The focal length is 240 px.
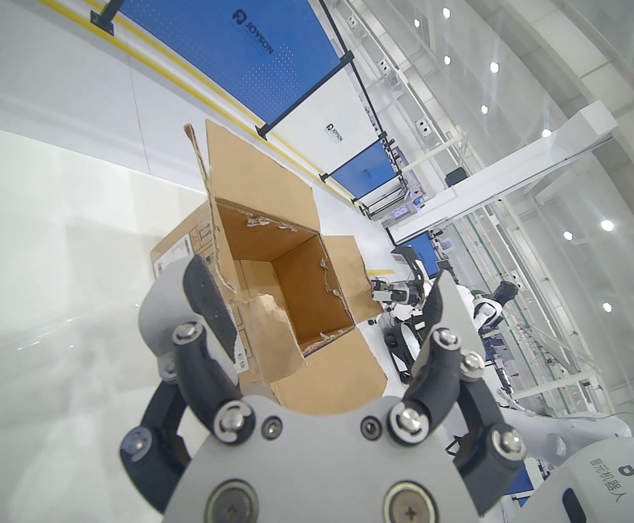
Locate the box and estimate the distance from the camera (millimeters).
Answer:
(262, 173), 420 millimeters

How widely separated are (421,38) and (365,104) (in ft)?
21.418

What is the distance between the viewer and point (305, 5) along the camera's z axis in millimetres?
1588

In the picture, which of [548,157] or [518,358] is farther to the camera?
[518,358]

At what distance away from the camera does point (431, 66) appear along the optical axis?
266.46 inches

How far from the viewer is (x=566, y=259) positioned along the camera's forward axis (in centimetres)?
636.5

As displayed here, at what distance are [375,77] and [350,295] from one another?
7.704 metres

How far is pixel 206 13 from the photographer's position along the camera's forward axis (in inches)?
56.98

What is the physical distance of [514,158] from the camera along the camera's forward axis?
5.452 metres

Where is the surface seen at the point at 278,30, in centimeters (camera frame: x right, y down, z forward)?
(-33.5, -175.5, 169.2)

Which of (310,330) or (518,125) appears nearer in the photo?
(310,330)

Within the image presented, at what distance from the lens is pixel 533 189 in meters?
6.799

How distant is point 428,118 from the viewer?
6613 mm

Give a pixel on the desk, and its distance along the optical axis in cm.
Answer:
(74, 222), 29.7 cm

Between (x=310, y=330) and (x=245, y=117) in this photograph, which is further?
(x=245, y=117)

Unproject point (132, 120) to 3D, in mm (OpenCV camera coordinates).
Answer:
(-1043, -774, 1223)

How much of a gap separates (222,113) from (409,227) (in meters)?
5.710

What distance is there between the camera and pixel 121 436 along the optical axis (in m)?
0.246

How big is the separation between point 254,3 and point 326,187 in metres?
2.516
